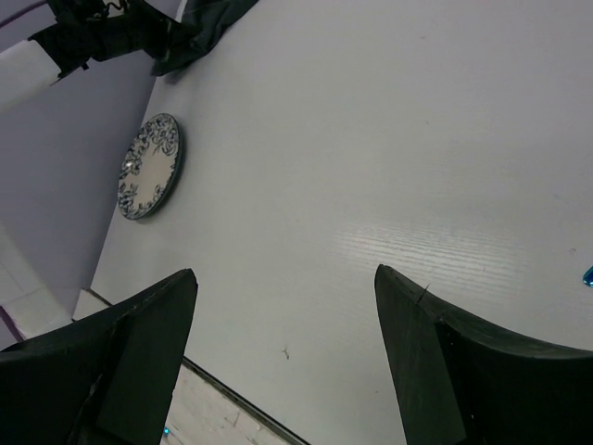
> How far is point (384,296) from where the picture was taken? Measure in centimeters.
Roughly 13.3 centimeters
> Which sits in front relative to the camera, point (313,64) or point (237,132)?
Point (313,64)
> So how far away from us is point (74,117) in this picture? Measure in centimeters.
Roughly 74.3 centimeters
> quick check: point (251,337) or point (119,269) closer to cam?
Point (251,337)
> Checking: how far is point (295,225) from my camera right now? Measure in centimeters.
Roughly 44.8 centimeters
